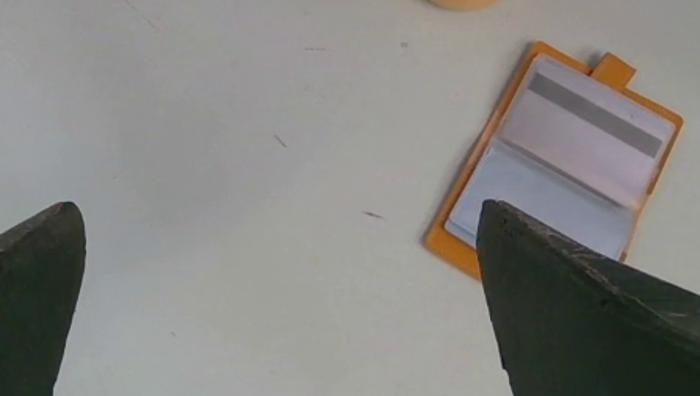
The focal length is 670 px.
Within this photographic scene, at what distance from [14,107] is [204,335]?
7.18 inches

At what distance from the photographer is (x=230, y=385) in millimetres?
369

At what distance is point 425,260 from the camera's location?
40.0 centimetres

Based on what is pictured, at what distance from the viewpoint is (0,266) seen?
10.3 centimetres

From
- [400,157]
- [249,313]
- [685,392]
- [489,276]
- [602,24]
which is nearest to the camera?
[685,392]

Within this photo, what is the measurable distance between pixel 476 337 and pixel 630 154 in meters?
0.145

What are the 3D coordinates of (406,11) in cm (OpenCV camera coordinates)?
(3.7, -12.4, 44.2)

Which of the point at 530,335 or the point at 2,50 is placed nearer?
the point at 530,335

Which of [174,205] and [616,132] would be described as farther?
[616,132]

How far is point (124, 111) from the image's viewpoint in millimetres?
401

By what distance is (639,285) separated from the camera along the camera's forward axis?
10.0 centimetres

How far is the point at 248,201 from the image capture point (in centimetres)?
39.6

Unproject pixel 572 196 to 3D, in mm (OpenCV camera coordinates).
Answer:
(130, -2, 412)

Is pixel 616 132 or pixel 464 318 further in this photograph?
pixel 616 132

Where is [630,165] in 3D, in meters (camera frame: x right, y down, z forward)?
(0.166, -0.021, 0.419)

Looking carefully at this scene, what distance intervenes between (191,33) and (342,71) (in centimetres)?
10.0

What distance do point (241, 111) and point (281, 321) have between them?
5.05 inches

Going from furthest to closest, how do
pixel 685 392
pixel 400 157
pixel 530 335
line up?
1. pixel 400 157
2. pixel 530 335
3. pixel 685 392

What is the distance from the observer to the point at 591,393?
0.331ft

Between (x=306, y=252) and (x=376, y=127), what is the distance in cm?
8.9

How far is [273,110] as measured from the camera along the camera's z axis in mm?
412

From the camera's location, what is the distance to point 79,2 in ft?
1.365

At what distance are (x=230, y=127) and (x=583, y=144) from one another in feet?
0.701
